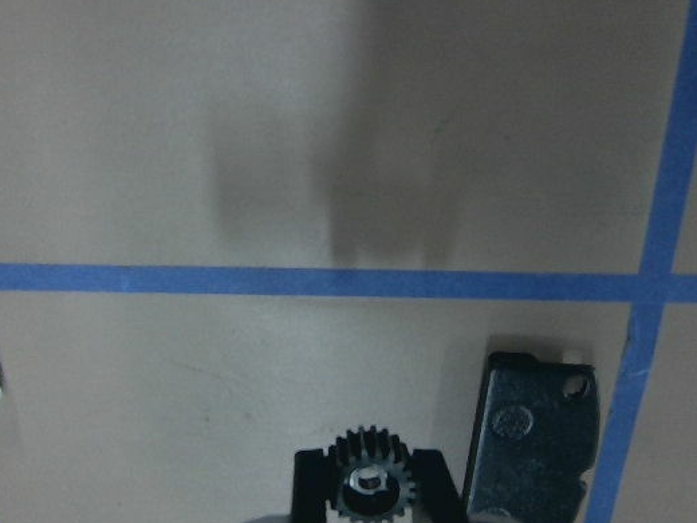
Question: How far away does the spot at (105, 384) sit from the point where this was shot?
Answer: roughly 218 mm

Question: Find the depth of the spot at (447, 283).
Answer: roughly 203 mm

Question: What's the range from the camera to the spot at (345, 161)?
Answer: roughly 187 mm

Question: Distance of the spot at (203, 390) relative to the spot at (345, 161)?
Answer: roughly 97 mm

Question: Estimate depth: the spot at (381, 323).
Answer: roughly 208 mm

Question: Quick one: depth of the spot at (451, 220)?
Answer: roughly 195 mm

